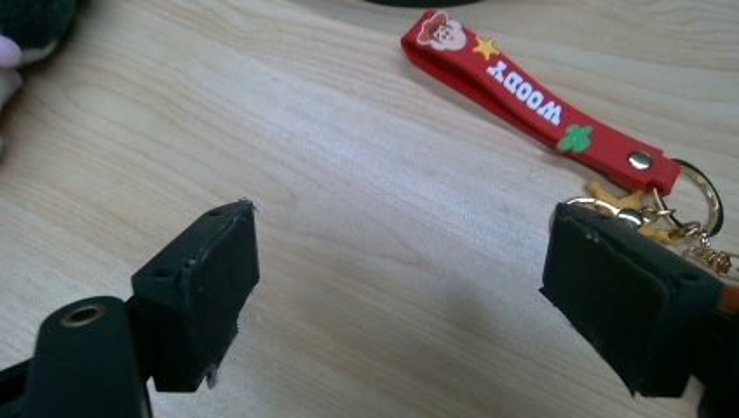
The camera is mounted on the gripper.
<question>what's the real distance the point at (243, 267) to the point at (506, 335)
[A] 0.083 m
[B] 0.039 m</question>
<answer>A</answer>
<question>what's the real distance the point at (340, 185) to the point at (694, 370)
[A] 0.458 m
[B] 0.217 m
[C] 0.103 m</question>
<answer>C</answer>
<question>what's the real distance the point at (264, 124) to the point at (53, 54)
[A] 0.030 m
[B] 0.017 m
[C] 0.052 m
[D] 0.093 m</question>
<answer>D</answer>
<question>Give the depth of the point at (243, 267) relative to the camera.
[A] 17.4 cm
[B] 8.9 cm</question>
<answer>B</answer>
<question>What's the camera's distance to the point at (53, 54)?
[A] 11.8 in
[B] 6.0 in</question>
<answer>B</answer>
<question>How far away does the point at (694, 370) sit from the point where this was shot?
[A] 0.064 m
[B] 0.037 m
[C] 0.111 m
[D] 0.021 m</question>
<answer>A</answer>
